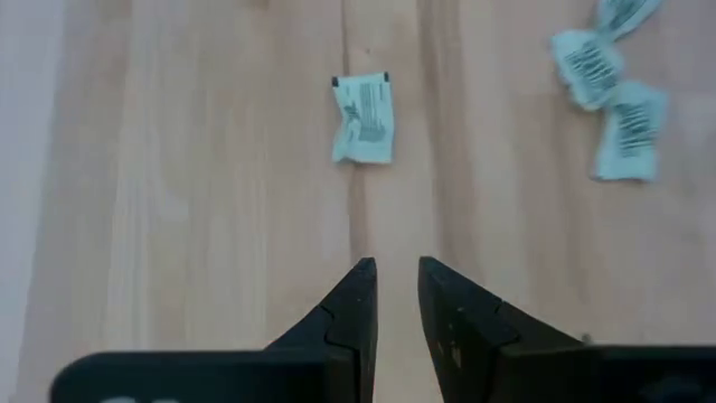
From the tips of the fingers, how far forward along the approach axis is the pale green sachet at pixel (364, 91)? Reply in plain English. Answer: For the fingertips to be even with the pale green sachet at pixel (364, 91), the arm must advance 12.6cm.
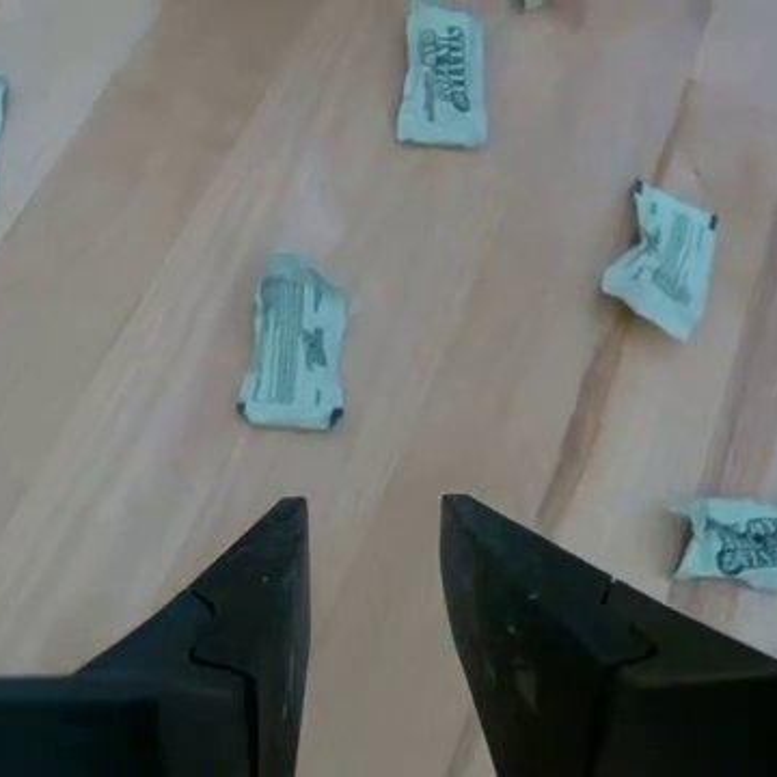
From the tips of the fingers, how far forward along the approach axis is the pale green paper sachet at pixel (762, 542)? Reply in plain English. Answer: For the fingertips to be even with the pale green paper sachet at pixel (762, 542), the arm must advance 8.9cm.
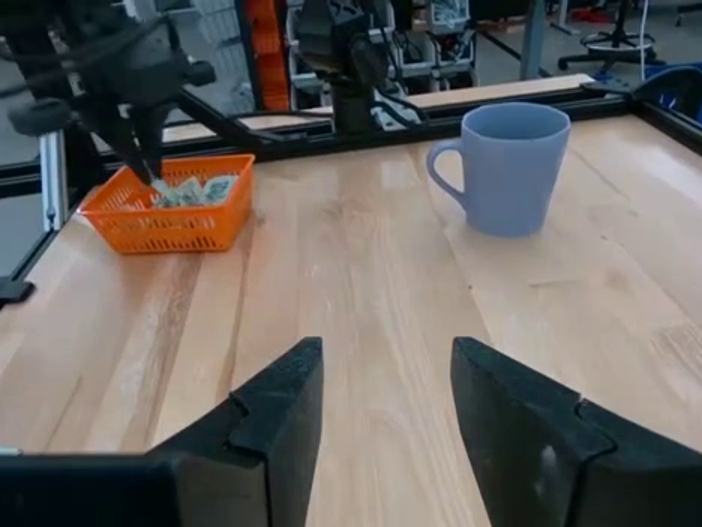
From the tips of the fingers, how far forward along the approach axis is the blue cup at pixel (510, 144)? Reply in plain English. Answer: For the fingertips to be even with the blue cup at pixel (510, 144), the arm must advance 29.7cm.
